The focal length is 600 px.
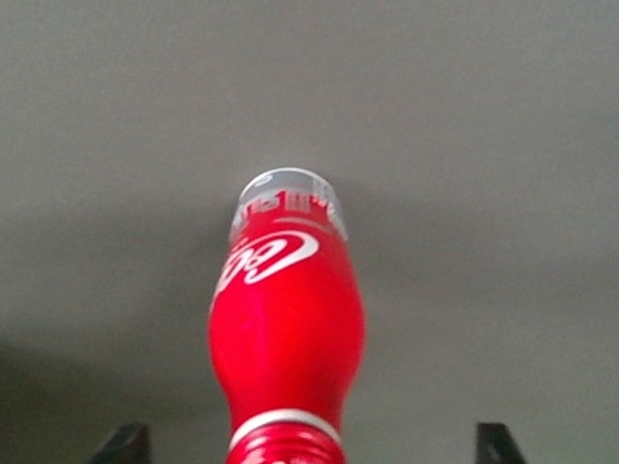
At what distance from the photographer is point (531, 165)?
28.7 centimetres

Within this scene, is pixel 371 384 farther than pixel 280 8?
Yes

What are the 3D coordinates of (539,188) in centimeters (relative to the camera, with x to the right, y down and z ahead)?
(11.5, -2.2, 29.1)

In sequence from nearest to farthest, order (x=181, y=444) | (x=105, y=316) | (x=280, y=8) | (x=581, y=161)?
1. (x=280, y=8)
2. (x=581, y=161)
3. (x=105, y=316)
4. (x=181, y=444)

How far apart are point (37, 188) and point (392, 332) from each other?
0.19 metres

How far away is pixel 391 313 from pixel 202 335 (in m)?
0.10

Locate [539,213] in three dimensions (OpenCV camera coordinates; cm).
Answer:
(11.7, -0.9, 29.6)

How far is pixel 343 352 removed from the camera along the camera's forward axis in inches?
6.80

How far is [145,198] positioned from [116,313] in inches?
2.57

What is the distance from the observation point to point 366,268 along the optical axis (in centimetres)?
30.4

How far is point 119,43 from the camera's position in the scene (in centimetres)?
26.2

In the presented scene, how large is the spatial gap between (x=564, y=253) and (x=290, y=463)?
0.23m

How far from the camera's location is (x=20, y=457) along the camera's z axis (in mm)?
340

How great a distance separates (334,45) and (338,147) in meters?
0.05

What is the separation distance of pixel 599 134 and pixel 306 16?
0.498 feet

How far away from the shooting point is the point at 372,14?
260mm

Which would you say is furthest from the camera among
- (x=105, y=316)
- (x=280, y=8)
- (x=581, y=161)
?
(x=105, y=316)

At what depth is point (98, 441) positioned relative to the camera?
0.34 meters

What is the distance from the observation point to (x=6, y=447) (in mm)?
338

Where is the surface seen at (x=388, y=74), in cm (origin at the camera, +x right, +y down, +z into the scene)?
(3.6, -7.2, 26.9)

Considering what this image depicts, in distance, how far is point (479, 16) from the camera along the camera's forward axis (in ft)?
0.85

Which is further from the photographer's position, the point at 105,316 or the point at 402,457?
the point at 402,457

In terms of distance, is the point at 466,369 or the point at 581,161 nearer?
the point at 581,161
